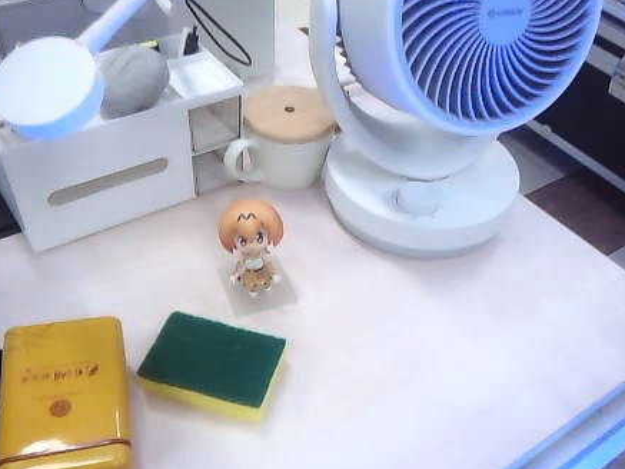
<question>What's the camera's distance to the point at (438, 218)? Tell me briefly.</question>
<answer>Close to 63.9 centimeters.</answer>
<question>Camera-to-point at (113, 25) range? Tell me briefly.</question>
<answer>I'd say 41.5 centimeters.</answer>
<question>From the camera, how far is the sponge at (210, 365)? Tell me briefly.</question>
<answer>The depth is 51.8 centimeters.</answer>
<question>How far apart, point to point, are the point at (402, 225) and the sponge at (210, 365)? Tell me briefly.</question>
<answer>Looks like 23.5 centimeters.</answer>
<question>Are the camera and the point at (69, 105) more than 23 centimeters apart?</question>
<answer>yes</answer>
<question>Now determine: the point at (20, 386) or the point at (402, 225), which is farther from the camera? Tell me briefly.</question>
<answer>It would be the point at (402, 225).</answer>
